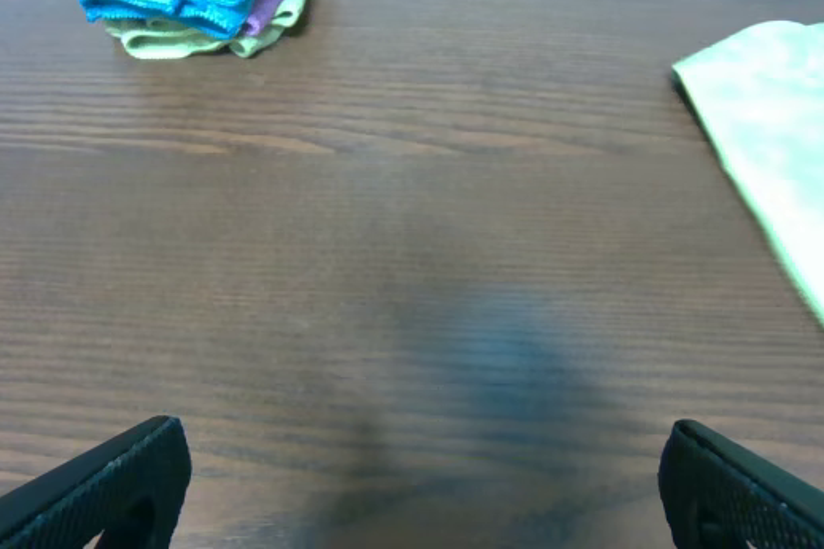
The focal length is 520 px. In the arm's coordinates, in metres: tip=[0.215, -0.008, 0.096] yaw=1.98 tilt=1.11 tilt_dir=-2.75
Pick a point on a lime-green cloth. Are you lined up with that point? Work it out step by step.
Lime-green cloth: pixel (807, 93)
Going straight down, the gripper lands at: (407, 547)
Error right in the image ≈ 0.266 m
Error up in the image ≈ 0.274 m
Image right, in the arm's axes = (cos(yaw), sin(yaw)) = (cos(1.98), sin(1.98)) = (-0.398, 0.917)
Image up, in the arm's axes = (-sin(yaw), cos(yaw)) = (-0.917, -0.398)
Move = error right * image right + error up * image up = 0.266 * (-0.398, 0.917) + 0.274 * (-0.917, -0.398) = (-0.357, 0.135) m
New position = tip + move = (0.215, -0.008) + (-0.357, 0.135) = (-0.142, 0.127) m
Length of the move = sqrt((-0.357)^2 + 0.135^2) = 0.382 m
Lined up (within 0.02 m)? 0.382 >= 0.02, so no
